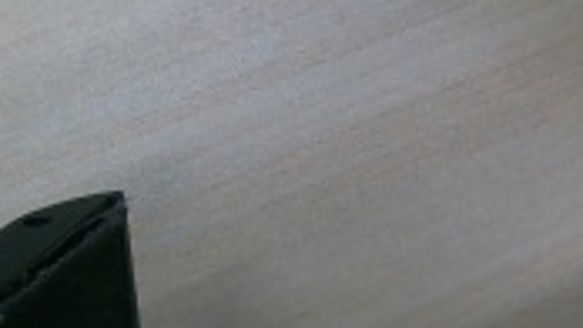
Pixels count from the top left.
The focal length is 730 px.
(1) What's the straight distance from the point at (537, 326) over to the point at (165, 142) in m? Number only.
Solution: 0.065
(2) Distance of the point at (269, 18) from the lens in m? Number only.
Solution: 0.121
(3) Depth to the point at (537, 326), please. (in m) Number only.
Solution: 0.106
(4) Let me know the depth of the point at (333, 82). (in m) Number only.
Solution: 0.117
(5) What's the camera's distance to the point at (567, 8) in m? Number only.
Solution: 0.114
